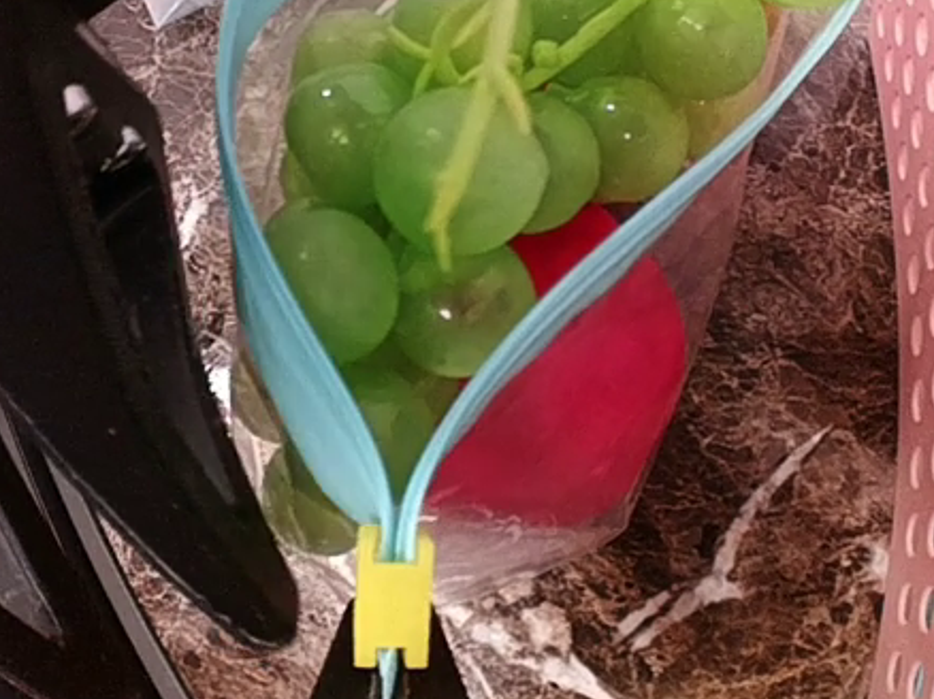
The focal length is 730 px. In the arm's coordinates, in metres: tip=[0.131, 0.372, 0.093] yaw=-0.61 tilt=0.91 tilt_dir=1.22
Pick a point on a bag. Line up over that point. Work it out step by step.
Bag: at (527, 476)
Spot straight below the gripper: (497, 595)
Error right in the picture ≈ 0.019 m
Error up in the picture ≈ 0.022 m
Picture right, in the arm's axes = (cos(yaw), sin(yaw)) = (cos(-0.61), sin(-0.61)) = (0.820, -0.573)
Picture up, in the arm's axes = (-sin(yaw), cos(yaw)) = (0.573, 0.820)
Move = error right × picture right + error up × picture up = 0.019 × (0.820, -0.573) + 0.022 × (0.573, 0.820) = (0.028, 0.007) m
Target = tip + move = (0.131, 0.372) + (0.028, 0.007) = (0.159, 0.379) m
Distance to move = √(0.028² + 0.007²) = 0.029 m
Lined up to begin with (within 0.02 m)? 0.029 ≥ 0.02, so no
